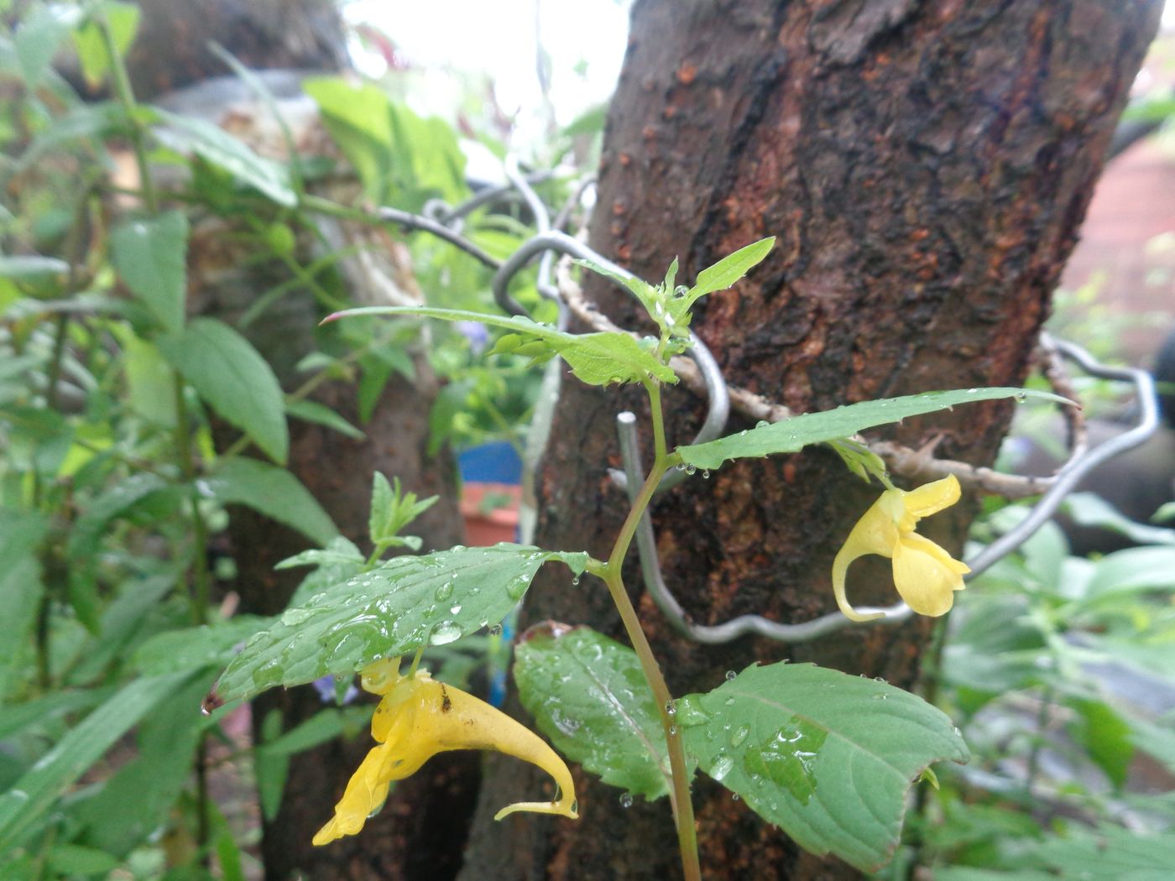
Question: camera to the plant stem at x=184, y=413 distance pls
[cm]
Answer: 26.9 cm

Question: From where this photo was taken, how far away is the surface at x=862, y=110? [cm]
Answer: 16.6 cm

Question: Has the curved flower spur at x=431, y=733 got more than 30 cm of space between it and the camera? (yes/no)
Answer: no

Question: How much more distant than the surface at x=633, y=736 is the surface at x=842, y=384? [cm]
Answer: 3.0 cm

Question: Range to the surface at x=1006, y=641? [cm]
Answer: 36.7 cm

